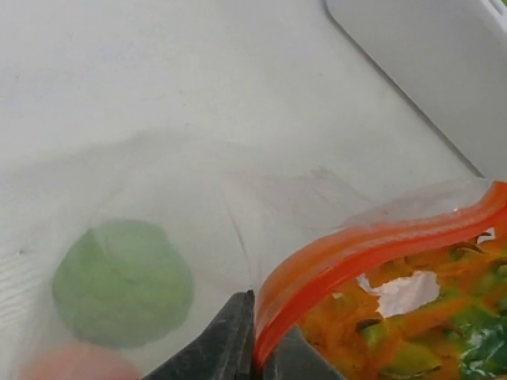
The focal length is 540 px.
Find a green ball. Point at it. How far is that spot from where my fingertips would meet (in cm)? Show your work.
Where the fingertips would meet: pixel (263, 304), depth ≈ 14.9 cm
Green ball: pixel (121, 276), depth ≈ 35.5 cm
Forward = object depth − fingertip depth = 35.5 − 14.9 = 20.6 cm
Right of the fingertips ≈ -10.0 cm
Down from the fingertips ≈ 0.4 cm
Distance = √(forward² + right² + down²) = √(20.6² + (-10.0)² + 0.4²) = 22.9 cm
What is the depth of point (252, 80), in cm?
44.8
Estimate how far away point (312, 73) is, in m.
0.483
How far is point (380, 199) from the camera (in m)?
0.497
